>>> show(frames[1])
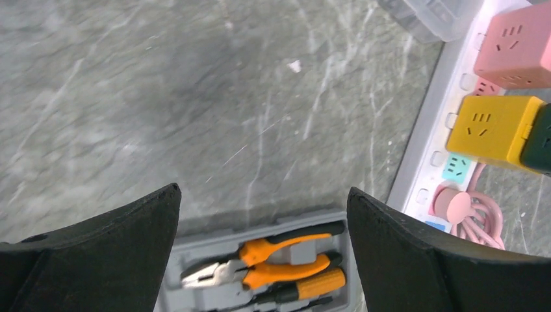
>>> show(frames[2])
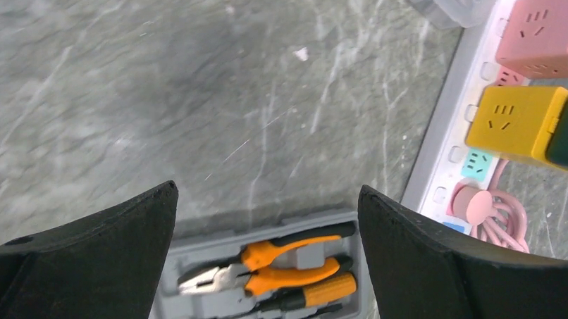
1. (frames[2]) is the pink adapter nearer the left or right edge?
right
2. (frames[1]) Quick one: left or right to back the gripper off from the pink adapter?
left
